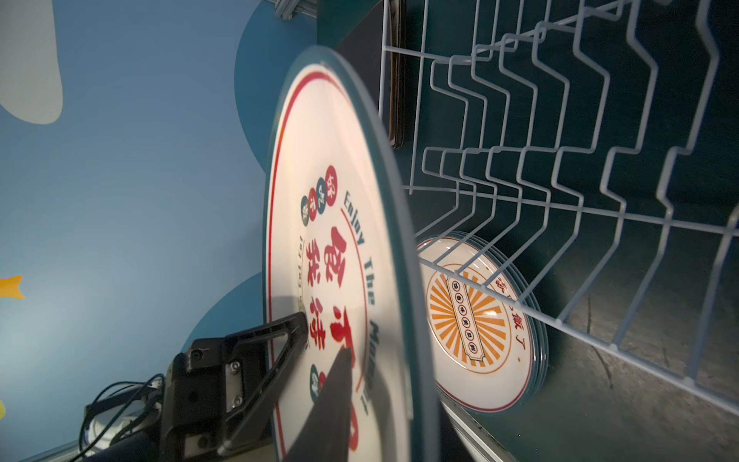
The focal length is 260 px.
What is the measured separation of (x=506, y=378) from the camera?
28.8 centimetres

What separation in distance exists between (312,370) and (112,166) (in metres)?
0.702

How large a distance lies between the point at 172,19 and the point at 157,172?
0.326 metres

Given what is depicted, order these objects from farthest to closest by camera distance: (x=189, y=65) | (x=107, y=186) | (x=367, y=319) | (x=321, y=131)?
(x=189, y=65), (x=107, y=186), (x=321, y=131), (x=367, y=319)

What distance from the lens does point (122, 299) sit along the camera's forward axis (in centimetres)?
61.0

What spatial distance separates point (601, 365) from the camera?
0.232m

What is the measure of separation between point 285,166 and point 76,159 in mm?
660

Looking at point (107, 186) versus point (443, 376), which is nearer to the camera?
point (443, 376)

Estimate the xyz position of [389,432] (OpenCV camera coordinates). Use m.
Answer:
(0.005, 0.059, 0.074)

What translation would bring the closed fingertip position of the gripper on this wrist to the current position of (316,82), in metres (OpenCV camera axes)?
(-0.025, -0.107, 0.027)

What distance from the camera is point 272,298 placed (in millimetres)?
216

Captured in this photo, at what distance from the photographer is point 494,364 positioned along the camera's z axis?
0.987ft

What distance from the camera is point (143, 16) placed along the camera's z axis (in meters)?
0.556

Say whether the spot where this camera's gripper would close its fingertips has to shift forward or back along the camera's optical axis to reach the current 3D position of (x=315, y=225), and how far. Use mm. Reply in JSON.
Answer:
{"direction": "forward", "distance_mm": 55}

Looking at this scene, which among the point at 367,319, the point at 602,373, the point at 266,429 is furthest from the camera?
the point at 602,373

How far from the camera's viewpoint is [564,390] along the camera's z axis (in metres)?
0.258

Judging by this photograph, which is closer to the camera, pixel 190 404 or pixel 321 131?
pixel 321 131

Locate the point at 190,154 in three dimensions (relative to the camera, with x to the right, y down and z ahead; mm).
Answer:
(-450, -129, 640)

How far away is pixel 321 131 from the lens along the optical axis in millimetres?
130

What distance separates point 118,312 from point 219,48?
2.099 ft

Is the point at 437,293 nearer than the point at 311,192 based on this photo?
No

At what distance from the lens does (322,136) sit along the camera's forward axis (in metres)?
0.130

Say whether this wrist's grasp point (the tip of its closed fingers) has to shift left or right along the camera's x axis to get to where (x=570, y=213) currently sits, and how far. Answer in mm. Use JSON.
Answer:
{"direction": "right", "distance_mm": 185}

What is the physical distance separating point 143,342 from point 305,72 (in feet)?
2.742

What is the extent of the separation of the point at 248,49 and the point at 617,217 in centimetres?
80.5

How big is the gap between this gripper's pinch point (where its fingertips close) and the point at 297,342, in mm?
84

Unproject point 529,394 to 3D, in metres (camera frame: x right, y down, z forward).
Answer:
(0.159, 0.173, 0.260)
